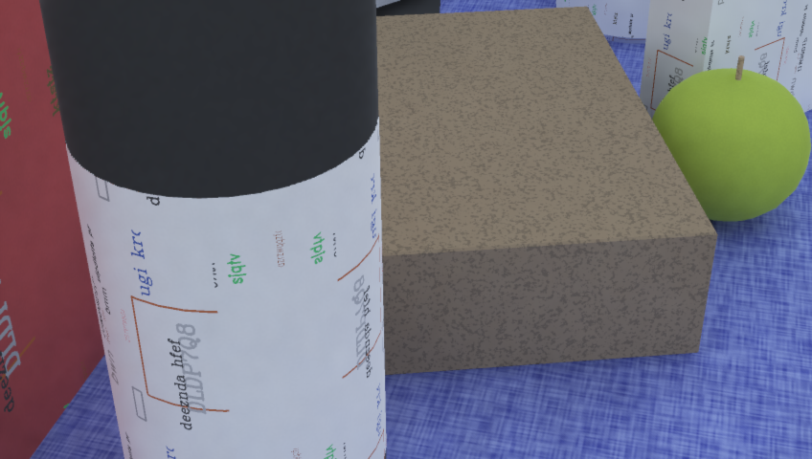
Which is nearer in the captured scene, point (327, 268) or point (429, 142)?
point (327, 268)

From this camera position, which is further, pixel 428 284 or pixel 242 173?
pixel 428 284

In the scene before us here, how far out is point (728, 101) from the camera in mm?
493

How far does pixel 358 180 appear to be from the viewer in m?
0.28

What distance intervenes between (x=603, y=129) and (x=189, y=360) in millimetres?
243

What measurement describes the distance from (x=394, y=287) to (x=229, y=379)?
13.3 centimetres

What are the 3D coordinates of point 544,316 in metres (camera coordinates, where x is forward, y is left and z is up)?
(0.433, -0.050, -0.031)

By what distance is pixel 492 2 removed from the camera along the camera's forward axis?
28.80 inches

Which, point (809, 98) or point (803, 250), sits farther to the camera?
point (809, 98)

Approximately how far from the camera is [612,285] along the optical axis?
42.8 centimetres

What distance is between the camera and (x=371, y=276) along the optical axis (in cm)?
30.6

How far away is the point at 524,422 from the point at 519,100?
0.15 metres

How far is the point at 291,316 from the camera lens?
11.33 inches

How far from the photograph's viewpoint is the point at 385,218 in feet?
1.41

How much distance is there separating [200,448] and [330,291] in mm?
56

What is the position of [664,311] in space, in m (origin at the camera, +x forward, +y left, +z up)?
(0.437, -0.093, -0.030)

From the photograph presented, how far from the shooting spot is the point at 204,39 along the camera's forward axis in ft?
0.80
